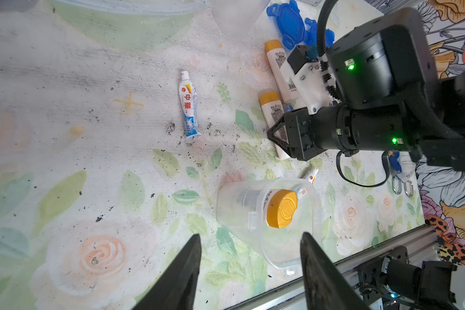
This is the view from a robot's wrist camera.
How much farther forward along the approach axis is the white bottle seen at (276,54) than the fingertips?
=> Approximately 331 mm.
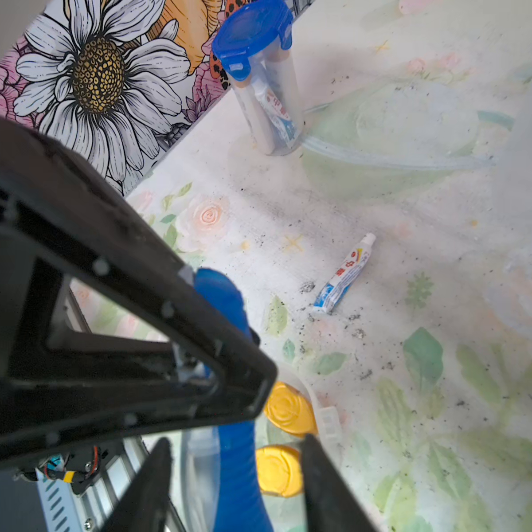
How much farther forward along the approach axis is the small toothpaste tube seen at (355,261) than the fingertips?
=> Approximately 219 mm.
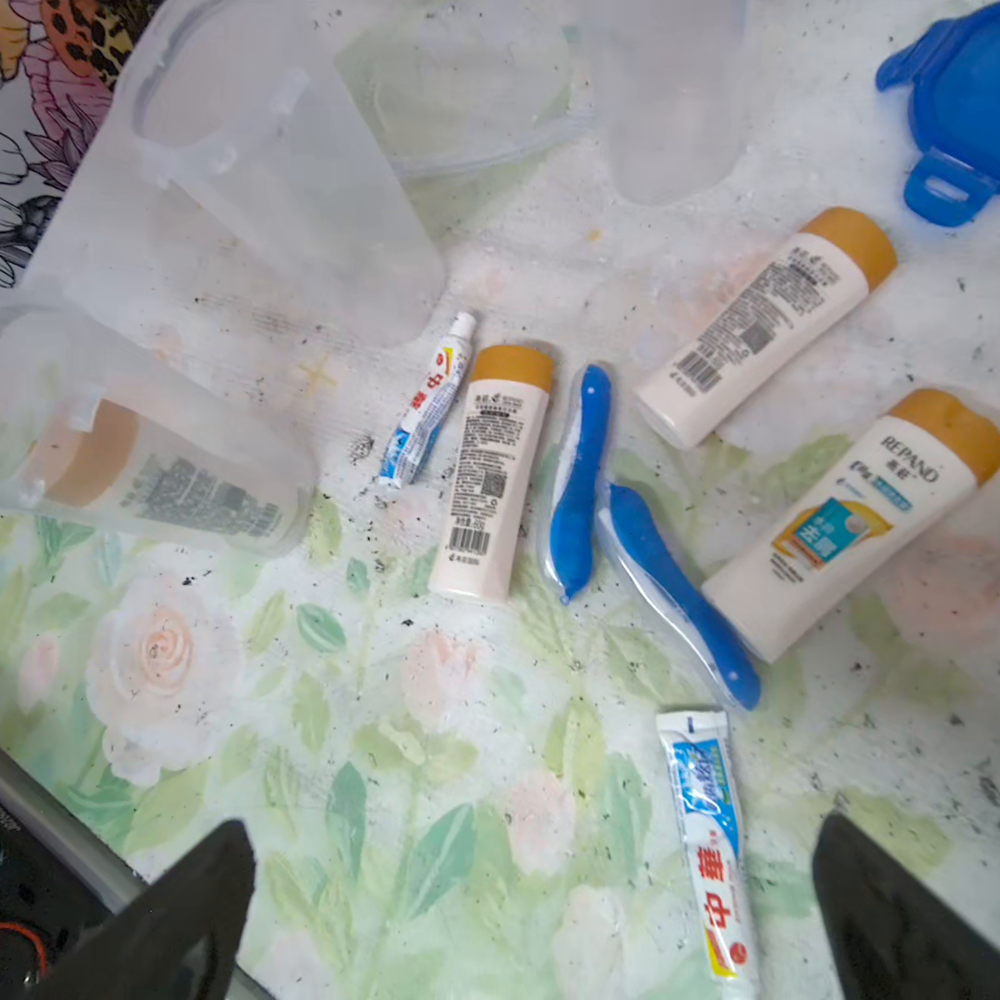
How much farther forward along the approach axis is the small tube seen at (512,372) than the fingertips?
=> Approximately 211 mm.
